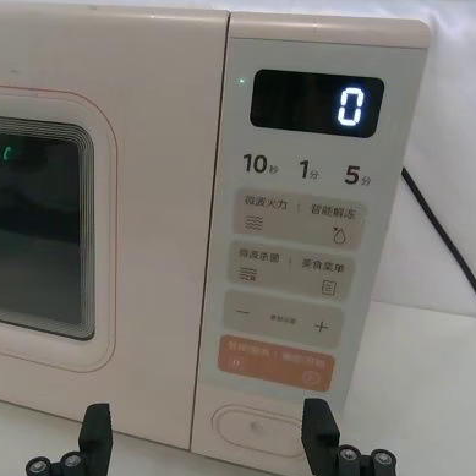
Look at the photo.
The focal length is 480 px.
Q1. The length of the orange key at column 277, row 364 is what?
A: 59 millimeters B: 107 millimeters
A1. A

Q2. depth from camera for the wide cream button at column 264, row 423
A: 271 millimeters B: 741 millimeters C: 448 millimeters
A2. A

